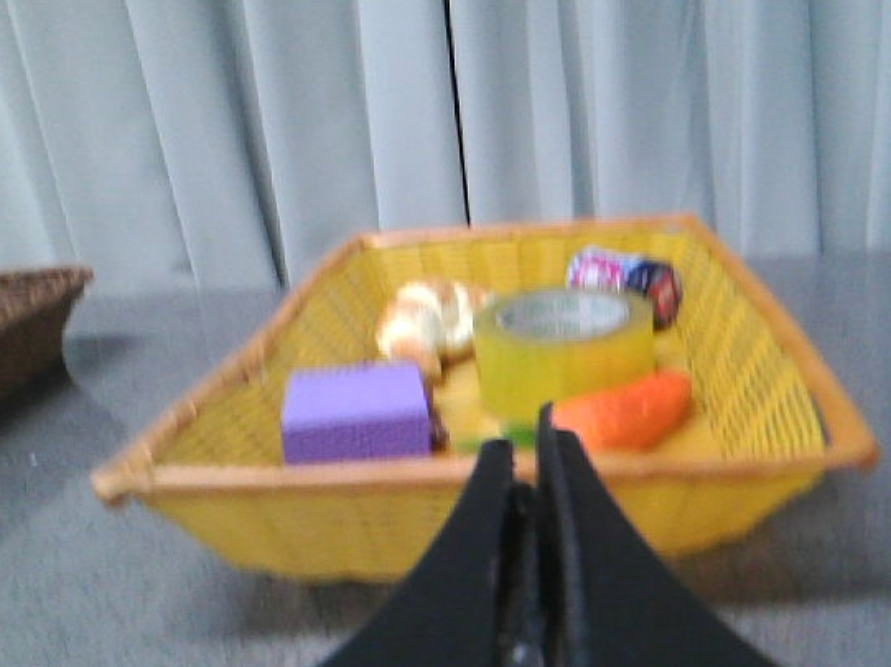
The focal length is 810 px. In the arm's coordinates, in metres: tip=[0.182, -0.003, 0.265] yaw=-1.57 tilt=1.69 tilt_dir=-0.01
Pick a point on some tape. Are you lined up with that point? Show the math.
Tape: at (549, 345)
Going straight down, the gripper lands: below the image
Gap right in the image: about 0.001 m
Gap up in the image: about 0.321 m
Image right, in the arm's axes = (cos(yaw), sin(yaw)) = (cos(-1.57), sin(-1.57)) = (0.001, -1.000)
Image up, in the arm's axes = (-sin(yaw), cos(yaw)) = (1.000, 0.001)
Move = gap right * image right + gap up * image up = 0.001 * (0.001, -1.000) + 0.321 * (1.000, 0.001) = (0.321, -0.001) m
New position = tip + move = (0.182, -0.003) + (0.321, -0.001) = (0.503, -0.004) m
Length of the move = sqrt(0.321^2 + (-0.001)^2) = 0.321 m
Lined up (within 0.02 m)? 0.321 >= 0.02, so no
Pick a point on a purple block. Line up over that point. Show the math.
Purple block: at (348, 410)
Going straight down, the gripper lands: below the image
Gap right in the image: about -0.086 m
Gap up in the image: about 0.214 m
Image right, in the arm's axes = (cos(yaw), sin(yaw)) = (cos(-1.57), sin(-1.57)) = (0.001, -1.000)
Image up, in the arm's axes = (-sin(yaw), cos(yaw)) = (1.000, 0.001)
Move = gap right * image right + gap up * image up = -0.086 * (0.001, -1.000) + 0.214 * (1.000, 0.001) = (0.214, 0.086) m
New position = tip + move = (0.182, -0.003) + (0.214, 0.086) = (0.396, 0.083) m
Length of the move = sqrt(0.214^2 + 0.086^2) = 0.231 m
Lined up before moving (within 0.02 m)? 0.231 >= 0.02, so no
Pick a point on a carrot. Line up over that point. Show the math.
Carrot: at (633, 414)
Going straight down, the gripper lands: below the image
Gap right in the image: about 0.039 m
Gap up in the image: about 0.263 m
Image right, in the arm's axes = (cos(yaw), sin(yaw)) = (cos(-1.57), sin(-1.57)) = (0.001, -1.000)
Image up, in the arm's axes = (-sin(yaw), cos(yaw)) = (1.000, 0.001)
Move = gap right * image right + gap up * image up = 0.039 * (0.001, -1.000) + 0.263 * (1.000, 0.001) = (0.263, -0.039) m
New position = tip + move = (0.182, -0.003) + (0.263, -0.039) = (0.445, -0.042) m
Length of the move = sqrt(0.263^2 + (-0.039)^2) = 0.266 m
Lined up before moving (within 0.02 m)? 0.266 >= 0.02, so no
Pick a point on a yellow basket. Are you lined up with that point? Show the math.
Yellow basket: at (779, 422)
Going straight down, the gripper lands: below the image
Gap right in the image: about 0.099 m
Gap up in the image: about 0.228 m
Image right, in the arm's axes = (cos(yaw), sin(yaw)) = (cos(-1.57), sin(-1.57)) = (0.001, -1.000)
Image up, in the arm's axes = (-sin(yaw), cos(yaw)) = (1.000, 0.001)
Move = gap right * image right + gap up * image up = 0.099 * (0.001, -1.000) + 0.228 * (1.000, 0.001) = (0.228, -0.099) m
New position = tip + move = (0.182, -0.003) + (0.228, -0.099) = (0.410, -0.102) m
Length of the move = sqrt(0.228^2 + (-0.099)^2) = 0.249 m
Lined up (within 0.02 m)? 0.249 >= 0.02, so no
